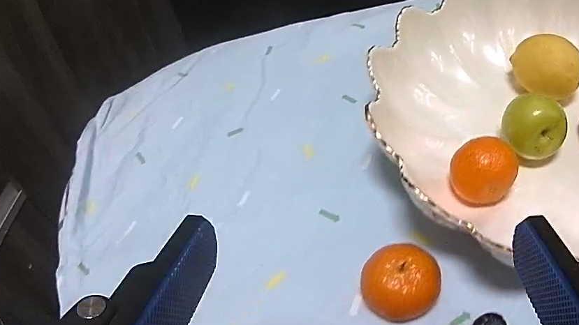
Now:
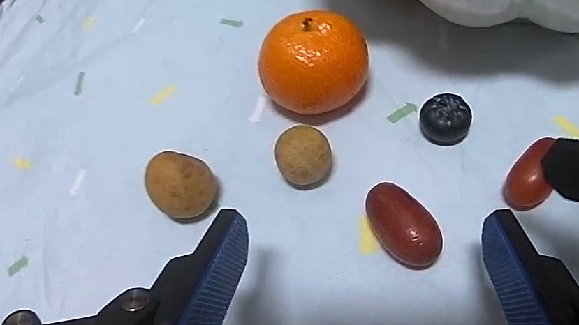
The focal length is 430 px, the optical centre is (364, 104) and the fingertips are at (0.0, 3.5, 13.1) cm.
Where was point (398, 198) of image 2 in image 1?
out of view
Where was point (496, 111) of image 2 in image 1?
[524, 323]
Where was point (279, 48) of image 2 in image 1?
[376, 277]
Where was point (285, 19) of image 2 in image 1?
[380, 251]
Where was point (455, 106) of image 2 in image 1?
out of view
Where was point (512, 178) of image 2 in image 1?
out of view
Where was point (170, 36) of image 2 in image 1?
[276, 219]
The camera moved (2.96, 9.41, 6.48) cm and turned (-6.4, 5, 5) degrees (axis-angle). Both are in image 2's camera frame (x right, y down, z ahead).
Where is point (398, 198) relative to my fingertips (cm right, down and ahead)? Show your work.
In image 1: out of view, so can't triangulate
Depth ≈ 14.1 cm
Right of the camera = (x − centre x) × depth ÷ focal length = (398 − 364) × 14.1 ÷ 430 = 1.1 cm
Down from the camera = (y − centre y) × depth ÷ focal length = (198 − 104) × 14.1 ÷ 430 = 3.1 cm
Offset = (right, down, depth) − fingertips = (1.1, 3.1, 14.1) − (0.0, 3.5, 13.1) = (1.1, -0.4, 1.0) cm
Would closing now pinch that exact spot? maybe
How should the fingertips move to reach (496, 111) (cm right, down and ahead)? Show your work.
In image 1: (524, 323)
Lens distortion: too large to triangulate
Depth ≈ 17.7 cm
Right of the camera ≈ 5.6 cm
Down from the camera ≈ 0.3 cm
Offset = (right, down, depth) − fingertips = (5.6, 0.3, 17.7) − (0.0, 3.5, 13.1) = (5.6, -3.2, 4.6) cm
Would closing now pinch that exact spot? no
